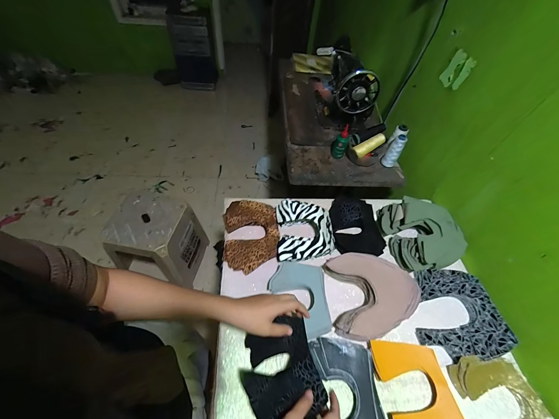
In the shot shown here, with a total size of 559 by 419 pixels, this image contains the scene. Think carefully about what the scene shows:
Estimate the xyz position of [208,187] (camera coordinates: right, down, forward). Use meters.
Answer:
(-0.476, -0.148, 1.622)

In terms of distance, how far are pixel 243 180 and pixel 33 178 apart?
4.392 feet

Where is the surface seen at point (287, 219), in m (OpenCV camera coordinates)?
(0.019, 0.024, 0.612)

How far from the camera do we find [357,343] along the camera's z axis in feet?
1.571

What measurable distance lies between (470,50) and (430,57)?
137 millimetres

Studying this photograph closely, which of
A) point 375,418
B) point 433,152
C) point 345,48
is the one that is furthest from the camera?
point 345,48

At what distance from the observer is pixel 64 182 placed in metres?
1.556

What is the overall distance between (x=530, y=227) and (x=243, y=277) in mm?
594

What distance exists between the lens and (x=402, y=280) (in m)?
0.527

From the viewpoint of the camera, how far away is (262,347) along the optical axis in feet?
1.487

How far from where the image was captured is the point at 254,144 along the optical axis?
6.342ft

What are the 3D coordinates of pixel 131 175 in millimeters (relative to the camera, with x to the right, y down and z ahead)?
(-988, -227, 1613)

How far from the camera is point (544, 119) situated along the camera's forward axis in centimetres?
44.6

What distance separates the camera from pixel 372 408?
0.418 metres

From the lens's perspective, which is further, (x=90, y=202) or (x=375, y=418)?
(x=90, y=202)

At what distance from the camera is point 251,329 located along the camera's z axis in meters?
0.385

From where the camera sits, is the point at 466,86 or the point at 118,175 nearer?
the point at 466,86

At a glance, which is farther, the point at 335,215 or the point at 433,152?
the point at 433,152

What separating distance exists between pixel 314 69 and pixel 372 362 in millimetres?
1153

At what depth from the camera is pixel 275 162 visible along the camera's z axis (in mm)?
1556

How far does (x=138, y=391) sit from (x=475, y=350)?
587 millimetres

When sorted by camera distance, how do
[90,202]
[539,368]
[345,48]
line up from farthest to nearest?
[90,202] → [345,48] → [539,368]

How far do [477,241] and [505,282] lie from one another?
109mm
